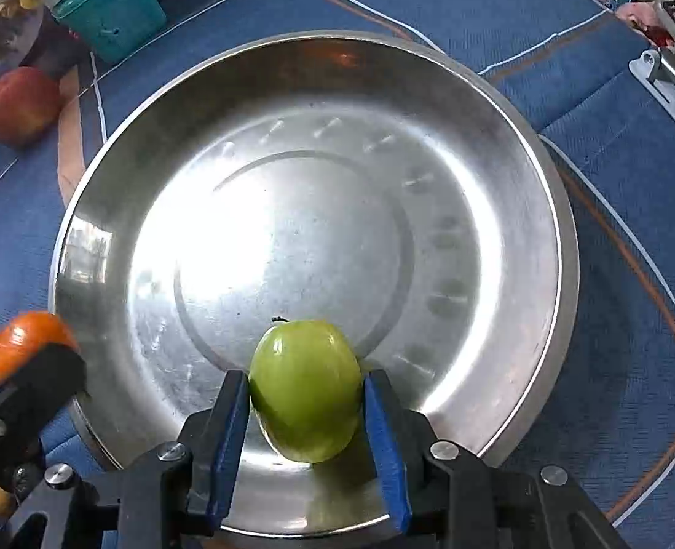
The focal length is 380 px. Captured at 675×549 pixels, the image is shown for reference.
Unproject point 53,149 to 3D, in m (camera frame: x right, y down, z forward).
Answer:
(-0.226, -0.104, 0.229)

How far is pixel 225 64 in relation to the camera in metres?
0.178

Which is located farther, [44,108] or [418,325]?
[44,108]

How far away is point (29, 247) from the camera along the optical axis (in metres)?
0.202

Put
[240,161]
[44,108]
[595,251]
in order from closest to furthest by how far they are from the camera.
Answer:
[595,251]
[240,161]
[44,108]

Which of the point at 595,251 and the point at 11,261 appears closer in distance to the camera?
the point at 595,251

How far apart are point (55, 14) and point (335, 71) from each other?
10.16 inches

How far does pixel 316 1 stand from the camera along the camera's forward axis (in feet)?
0.759

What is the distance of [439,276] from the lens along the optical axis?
155 mm

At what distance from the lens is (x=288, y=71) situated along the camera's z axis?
18.4 centimetres

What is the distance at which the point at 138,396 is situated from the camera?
152 millimetres

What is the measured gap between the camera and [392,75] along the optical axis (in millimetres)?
169

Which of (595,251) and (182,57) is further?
(182,57)

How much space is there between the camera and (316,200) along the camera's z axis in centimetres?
17.7

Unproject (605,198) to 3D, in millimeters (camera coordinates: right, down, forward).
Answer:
(135, -38, 151)

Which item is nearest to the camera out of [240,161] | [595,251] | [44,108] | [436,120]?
[595,251]

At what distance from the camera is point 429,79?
159 millimetres

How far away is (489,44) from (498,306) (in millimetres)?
170

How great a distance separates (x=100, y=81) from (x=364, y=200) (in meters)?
0.267

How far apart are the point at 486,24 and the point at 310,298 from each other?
21.6 centimetres

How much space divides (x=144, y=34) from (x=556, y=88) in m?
0.328

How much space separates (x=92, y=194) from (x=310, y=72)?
13.6cm

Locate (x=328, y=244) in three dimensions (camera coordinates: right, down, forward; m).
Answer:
(-0.004, -0.013, 0.169)
